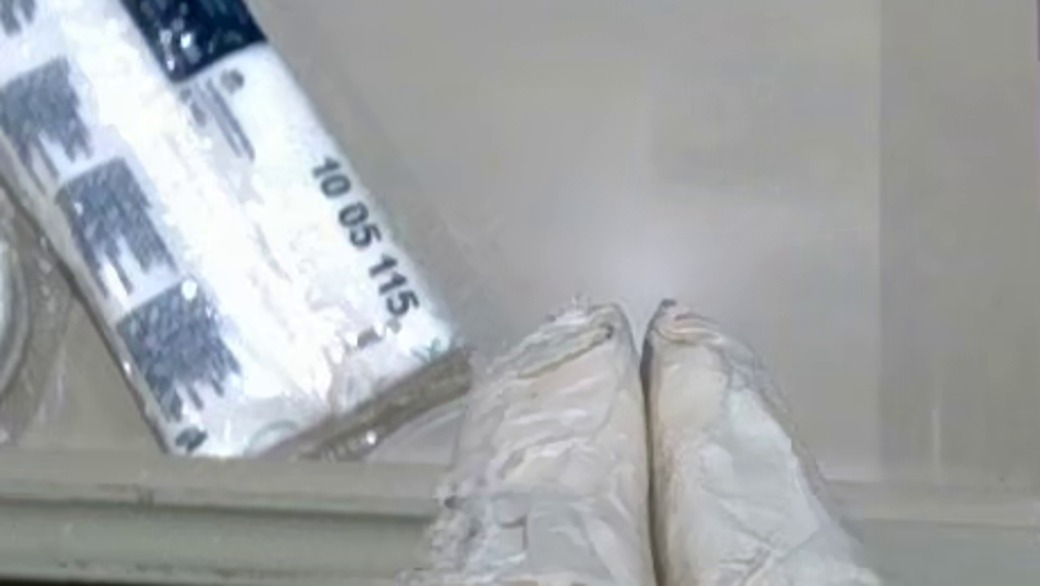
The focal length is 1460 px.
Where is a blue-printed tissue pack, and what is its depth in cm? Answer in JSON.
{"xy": [125, 87], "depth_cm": 48.2}
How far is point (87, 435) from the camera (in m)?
0.504
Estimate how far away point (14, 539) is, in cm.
30.5
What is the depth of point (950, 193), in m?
0.512
